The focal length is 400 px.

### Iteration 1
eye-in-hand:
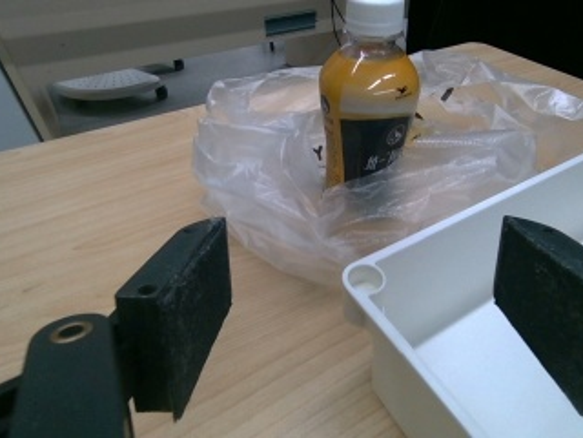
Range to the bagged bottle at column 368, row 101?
20.7 centimeters.

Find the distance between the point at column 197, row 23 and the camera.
132.3 centimeters.

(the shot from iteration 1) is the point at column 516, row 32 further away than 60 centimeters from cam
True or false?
True.

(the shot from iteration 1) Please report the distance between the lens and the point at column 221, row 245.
9.5 centimeters.


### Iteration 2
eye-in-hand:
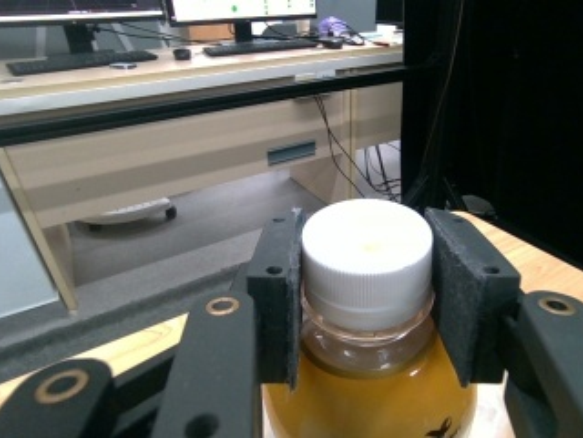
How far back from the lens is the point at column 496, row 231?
60.2 centimeters.

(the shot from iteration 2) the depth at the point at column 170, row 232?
181.6 centimeters.

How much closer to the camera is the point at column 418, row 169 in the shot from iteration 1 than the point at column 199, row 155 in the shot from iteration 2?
120.6 centimeters.


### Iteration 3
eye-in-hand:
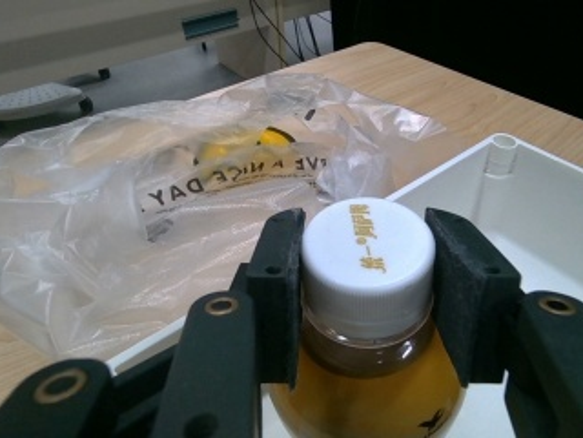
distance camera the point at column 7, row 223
22.7 centimeters.

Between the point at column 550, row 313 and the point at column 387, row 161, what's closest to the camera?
The point at column 550, row 313.

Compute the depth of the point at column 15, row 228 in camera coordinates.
22.7 centimeters.

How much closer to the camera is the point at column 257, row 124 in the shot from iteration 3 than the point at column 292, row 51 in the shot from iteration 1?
167.8 centimeters.

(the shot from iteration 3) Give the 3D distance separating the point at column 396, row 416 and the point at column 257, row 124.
30.0 centimeters.

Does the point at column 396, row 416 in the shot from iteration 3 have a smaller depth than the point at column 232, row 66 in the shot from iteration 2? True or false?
True.

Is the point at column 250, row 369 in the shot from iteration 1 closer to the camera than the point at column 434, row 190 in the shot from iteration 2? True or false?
True.

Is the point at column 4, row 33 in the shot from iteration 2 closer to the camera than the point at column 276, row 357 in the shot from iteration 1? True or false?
False.

